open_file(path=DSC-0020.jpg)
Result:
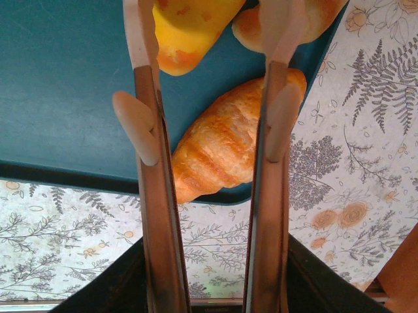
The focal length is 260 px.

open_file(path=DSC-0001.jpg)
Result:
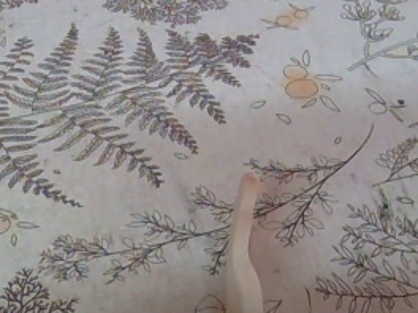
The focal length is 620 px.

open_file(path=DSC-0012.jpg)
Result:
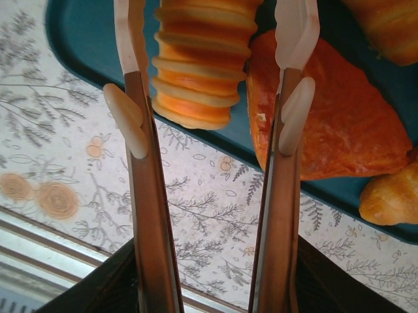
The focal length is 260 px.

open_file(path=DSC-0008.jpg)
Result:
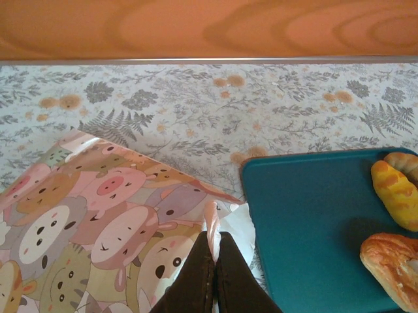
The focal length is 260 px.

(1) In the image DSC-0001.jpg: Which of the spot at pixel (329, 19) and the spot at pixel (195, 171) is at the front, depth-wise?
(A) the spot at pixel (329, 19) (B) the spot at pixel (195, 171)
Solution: (B)
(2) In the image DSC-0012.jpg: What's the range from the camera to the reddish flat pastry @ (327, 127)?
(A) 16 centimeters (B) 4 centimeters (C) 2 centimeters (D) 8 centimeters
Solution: (A)
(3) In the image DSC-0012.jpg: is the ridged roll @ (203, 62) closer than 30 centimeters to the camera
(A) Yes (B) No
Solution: (A)
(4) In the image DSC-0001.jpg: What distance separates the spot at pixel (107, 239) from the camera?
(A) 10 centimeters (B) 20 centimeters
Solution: (B)
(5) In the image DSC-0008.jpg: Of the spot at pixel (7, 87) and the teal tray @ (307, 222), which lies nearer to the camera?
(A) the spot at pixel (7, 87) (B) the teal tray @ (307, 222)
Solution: (B)
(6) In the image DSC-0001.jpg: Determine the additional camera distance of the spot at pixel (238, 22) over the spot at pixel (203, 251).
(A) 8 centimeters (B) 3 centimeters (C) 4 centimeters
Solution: (A)
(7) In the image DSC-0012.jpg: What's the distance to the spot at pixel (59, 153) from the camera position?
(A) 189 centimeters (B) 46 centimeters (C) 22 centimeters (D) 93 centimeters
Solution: (C)
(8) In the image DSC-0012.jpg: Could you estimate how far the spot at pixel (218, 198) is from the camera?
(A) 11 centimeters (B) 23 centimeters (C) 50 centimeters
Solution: (B)
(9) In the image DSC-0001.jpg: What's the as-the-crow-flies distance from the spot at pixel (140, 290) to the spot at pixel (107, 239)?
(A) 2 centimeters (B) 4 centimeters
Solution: (A)
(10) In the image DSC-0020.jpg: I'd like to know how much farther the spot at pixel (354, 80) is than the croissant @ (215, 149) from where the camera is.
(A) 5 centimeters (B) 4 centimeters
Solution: (A)
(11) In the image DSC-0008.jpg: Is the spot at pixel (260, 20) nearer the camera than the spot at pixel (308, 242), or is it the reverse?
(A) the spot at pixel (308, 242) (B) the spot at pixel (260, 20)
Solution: (A)
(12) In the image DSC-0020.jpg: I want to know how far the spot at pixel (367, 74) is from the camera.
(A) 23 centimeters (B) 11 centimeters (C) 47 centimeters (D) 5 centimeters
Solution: (A)
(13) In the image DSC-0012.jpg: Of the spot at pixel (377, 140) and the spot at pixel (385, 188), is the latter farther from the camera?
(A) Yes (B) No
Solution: (A)
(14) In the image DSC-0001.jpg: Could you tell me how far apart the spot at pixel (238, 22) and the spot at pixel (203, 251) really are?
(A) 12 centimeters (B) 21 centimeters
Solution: (A)
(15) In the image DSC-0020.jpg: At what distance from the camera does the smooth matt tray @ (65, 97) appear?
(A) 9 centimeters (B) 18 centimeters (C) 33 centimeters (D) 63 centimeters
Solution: (B)
